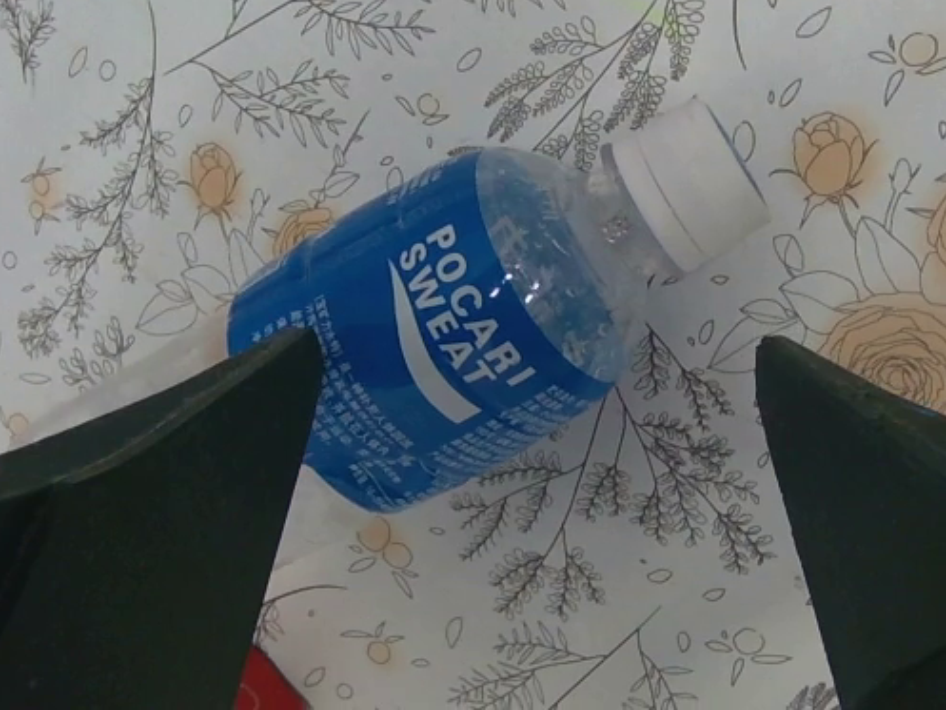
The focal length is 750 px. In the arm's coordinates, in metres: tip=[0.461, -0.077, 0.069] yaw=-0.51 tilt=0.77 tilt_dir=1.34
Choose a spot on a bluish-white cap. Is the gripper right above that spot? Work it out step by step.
Bluish-white cap: at (682, 177)
Where the gripper would land: (535, 350)
Offset right in the image ≈ 0.028 m
Offset up in the image ≈ 0.034 m
Image right, in the arm's axes = (cos(yaw), sin(yaw)) = (cos(-0.51), sin(-0.51)) = (0.873, -0.488)
Image up, in the arm's axes = (-sin(yaw), cos(yaw)) = (0.488, 0.873)
Move = offset right × image right + offset up × image up = 0.028 × (0.873, -0.488) + 0.034 × (0.488, 0.873) = (0.041, 0.016) m
Target = tip + move = (0.461, -0.077) + (0.041, 0.016) = (0.502, -0.061) m
Length of the move = √(0.041² + 0.016²) = 0.044 m
Lined up (within 0.02 m)? 0.044 ≥ 0.02, so no
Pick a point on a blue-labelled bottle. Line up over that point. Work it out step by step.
Blue-labelled bottle: at (427, 349)
Where the gripper would land: (535, 350)
Offset right in the image ≈ -0.018 m
Offset up in the image ≈ 0.001 m
Image right, in the arm's axes = (cos(yaw), sin(yaw)) = (cos(-0.51), sin(-0.51)) = (0.873, -0.488)
Image up, in the arm's axes = (-sin(yaw), cos(yaw)) = (0.488, 0.873)
Move = offset right × image right + offset up × image up = -0.018 × (0.873, -0.488) + 0.001 × (0.488, 0.873) = (-0.015, 0.010) m
Target = tip + move = (0.461, -0.077) + (-0.015, 0.010) = (0.446, -0.067) m
Length of the move = √((-0.015)² + 0.010²) = 0.018 m
Already lined up (within 0.02 m)? 0.018 < 0.02, so yes
